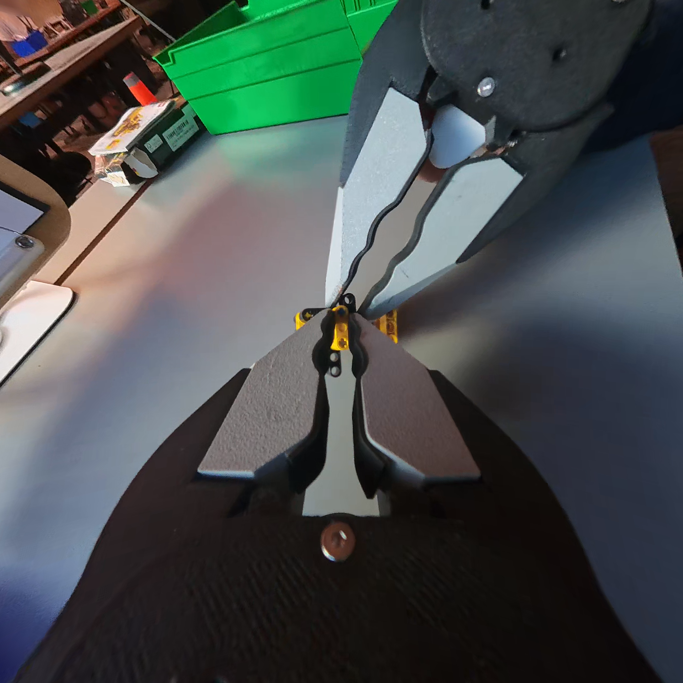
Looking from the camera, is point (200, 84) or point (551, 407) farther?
point (200, 84)

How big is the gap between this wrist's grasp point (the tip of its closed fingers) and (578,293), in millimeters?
144

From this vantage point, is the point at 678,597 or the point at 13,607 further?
the point at 13,607

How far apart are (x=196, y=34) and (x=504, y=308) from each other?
588 mm

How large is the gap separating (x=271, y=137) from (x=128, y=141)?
21.2 centimetres

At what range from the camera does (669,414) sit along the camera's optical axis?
0.432ft

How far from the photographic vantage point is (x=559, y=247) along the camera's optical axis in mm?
190

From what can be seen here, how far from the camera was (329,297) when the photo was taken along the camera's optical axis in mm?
159

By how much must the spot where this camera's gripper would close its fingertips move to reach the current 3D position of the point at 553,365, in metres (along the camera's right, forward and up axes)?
(0.116, 0.004, -0.028)

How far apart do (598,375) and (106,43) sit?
7.241 ft

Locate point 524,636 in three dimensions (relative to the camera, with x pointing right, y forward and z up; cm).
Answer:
(2.6, 4.0, -4.1)

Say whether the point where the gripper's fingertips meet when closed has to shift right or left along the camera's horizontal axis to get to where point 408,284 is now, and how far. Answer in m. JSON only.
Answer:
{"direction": "right", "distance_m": 0.034}

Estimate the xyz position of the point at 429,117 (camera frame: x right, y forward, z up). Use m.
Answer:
(0.039, 0.129, 0.101)

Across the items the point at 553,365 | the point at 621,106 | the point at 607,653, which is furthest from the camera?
the point at 621,106

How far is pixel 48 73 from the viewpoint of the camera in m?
1.312

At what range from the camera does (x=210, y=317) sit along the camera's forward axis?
0.830 feet

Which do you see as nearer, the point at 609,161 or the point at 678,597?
the point at 678,597

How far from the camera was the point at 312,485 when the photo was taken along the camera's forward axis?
160mm

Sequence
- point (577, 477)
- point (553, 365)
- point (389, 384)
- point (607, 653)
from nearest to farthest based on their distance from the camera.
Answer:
point (607, 653), point (389, 384), point (577, 477), point (553, 365)

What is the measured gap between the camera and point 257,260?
0.274 m

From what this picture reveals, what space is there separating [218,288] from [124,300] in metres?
0.120

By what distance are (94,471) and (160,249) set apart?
242 millimetres

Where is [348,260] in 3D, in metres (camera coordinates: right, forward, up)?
(0.003, 0.144, 0.041)

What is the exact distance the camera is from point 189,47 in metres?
0.357

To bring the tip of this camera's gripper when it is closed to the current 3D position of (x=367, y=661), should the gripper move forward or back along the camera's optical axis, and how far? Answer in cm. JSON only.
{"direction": "back", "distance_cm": 11.4}

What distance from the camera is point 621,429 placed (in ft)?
0.439

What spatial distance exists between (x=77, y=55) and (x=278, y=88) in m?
1.828
